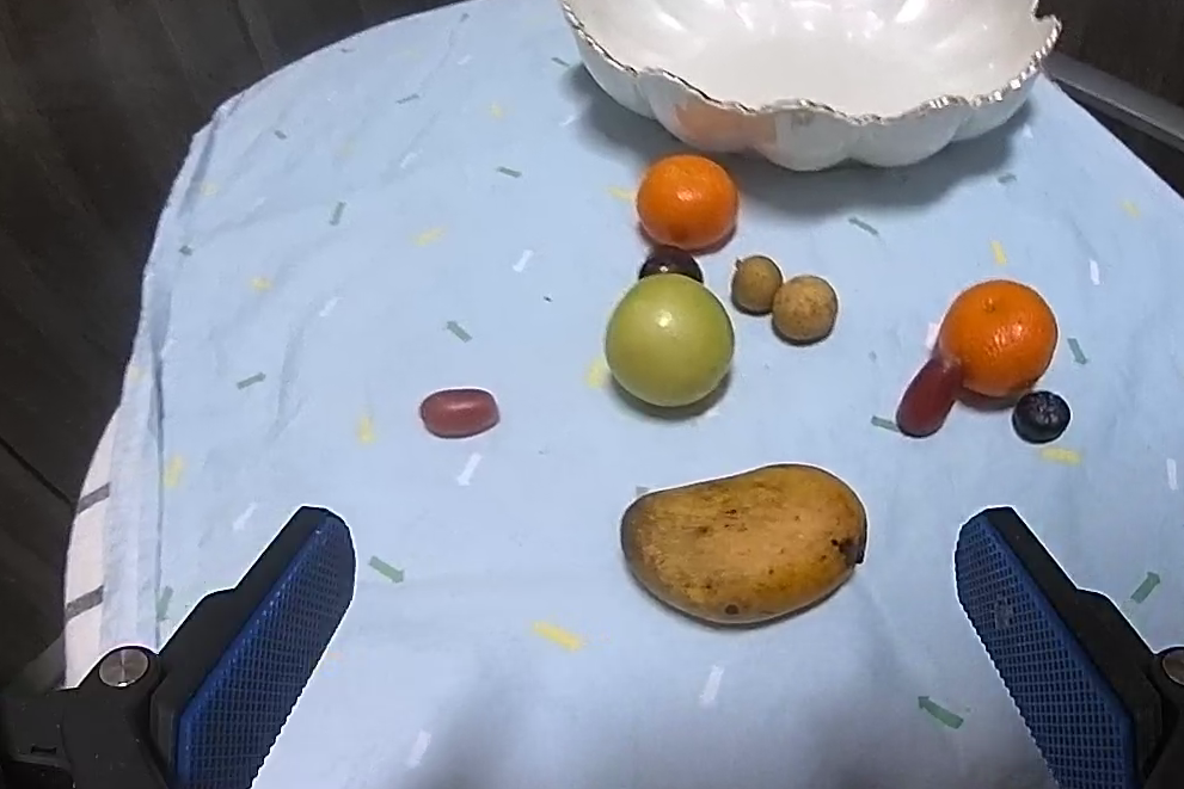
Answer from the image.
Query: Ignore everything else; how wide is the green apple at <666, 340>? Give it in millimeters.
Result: It's about 45 millimeters across.
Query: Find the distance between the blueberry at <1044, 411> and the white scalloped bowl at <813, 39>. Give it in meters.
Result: Straight line: 0.303 meters.
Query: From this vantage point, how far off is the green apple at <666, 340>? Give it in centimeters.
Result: The depth is 25.3 centimeters.
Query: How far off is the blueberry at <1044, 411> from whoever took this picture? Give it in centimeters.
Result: Depth: 24.6 centimeters.
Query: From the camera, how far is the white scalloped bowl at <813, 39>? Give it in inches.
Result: It's roughly 17.9 inches from the lens.
